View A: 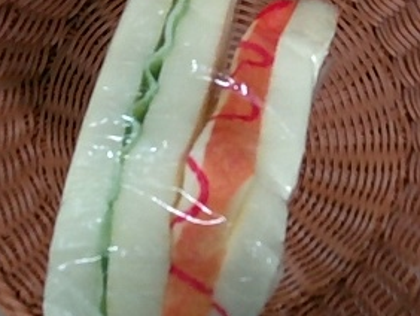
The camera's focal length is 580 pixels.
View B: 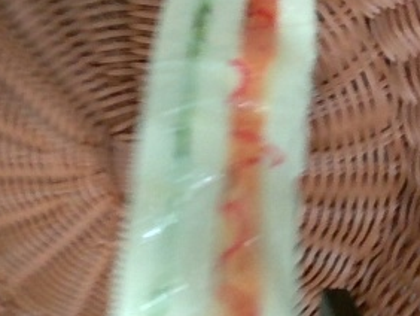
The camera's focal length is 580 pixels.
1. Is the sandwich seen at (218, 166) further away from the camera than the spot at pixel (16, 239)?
No
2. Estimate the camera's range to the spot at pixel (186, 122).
0.170 metres
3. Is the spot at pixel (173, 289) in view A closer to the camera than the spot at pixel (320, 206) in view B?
Yes
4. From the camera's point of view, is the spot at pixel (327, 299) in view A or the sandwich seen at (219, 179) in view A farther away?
The spot at pixel (327, 299) in view A
